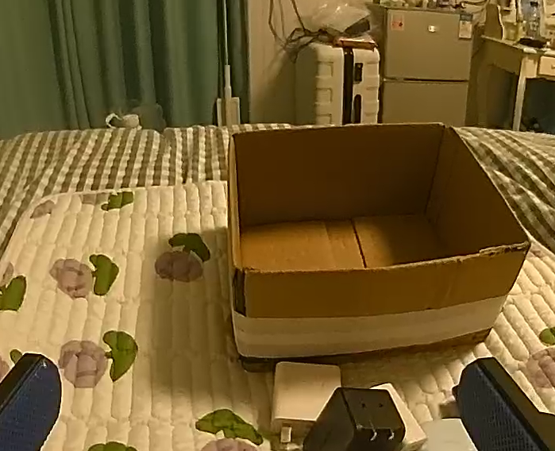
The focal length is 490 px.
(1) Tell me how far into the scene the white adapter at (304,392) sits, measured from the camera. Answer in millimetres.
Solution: 334 millimetres
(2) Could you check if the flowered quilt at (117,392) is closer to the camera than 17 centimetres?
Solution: nope
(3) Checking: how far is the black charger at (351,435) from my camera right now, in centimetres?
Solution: 26.2 centimetres
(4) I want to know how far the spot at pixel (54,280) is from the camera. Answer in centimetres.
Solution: 39.5 centimetres
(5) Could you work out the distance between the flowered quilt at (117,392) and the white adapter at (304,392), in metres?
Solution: 0.135 metres
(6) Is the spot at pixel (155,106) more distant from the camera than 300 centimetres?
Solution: nope
